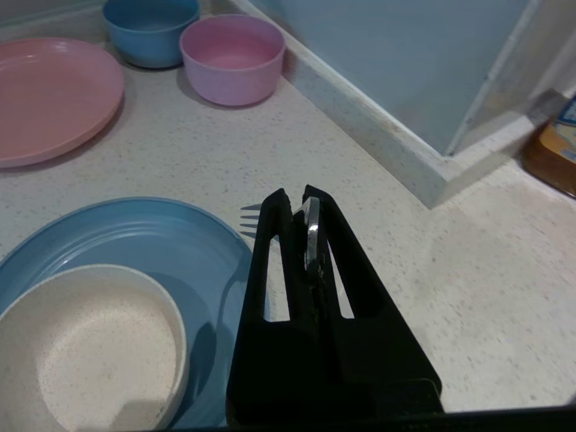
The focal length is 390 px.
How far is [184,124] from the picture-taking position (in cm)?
38.8

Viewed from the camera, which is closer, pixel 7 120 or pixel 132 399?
pixel 132 399

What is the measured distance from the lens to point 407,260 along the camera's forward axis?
0.998ft

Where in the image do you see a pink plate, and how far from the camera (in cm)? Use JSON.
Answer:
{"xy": [14, 99], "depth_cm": 41.5}

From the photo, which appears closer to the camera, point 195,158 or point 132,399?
point 132,399

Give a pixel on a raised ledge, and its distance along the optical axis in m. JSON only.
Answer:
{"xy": [398, 144], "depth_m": 0.332}

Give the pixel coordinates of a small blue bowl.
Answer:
(149, 30)

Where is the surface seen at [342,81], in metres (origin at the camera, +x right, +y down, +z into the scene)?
(0.050, -0.127, 0.369)

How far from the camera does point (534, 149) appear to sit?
0.36 metres

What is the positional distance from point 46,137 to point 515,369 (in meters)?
0.45

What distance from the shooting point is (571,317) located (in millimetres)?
288

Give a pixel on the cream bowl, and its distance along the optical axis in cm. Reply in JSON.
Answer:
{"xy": [80, 348], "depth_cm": 25.1}

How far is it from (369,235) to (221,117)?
192mm

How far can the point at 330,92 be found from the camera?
374 mm

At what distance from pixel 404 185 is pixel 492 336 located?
0.14 meters

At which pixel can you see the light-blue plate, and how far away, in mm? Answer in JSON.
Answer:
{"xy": [128, 240], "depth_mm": 295}

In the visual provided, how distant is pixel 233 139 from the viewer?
373 millimetres

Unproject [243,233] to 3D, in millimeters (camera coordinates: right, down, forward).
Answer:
(-36, 13, 307)

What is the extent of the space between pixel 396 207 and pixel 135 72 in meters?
0.33

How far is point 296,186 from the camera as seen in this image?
0.34m

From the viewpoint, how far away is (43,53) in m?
0.44

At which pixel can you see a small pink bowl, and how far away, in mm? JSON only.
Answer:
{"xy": [233, 57], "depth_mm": 445}

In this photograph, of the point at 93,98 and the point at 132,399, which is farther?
the point at 93,98
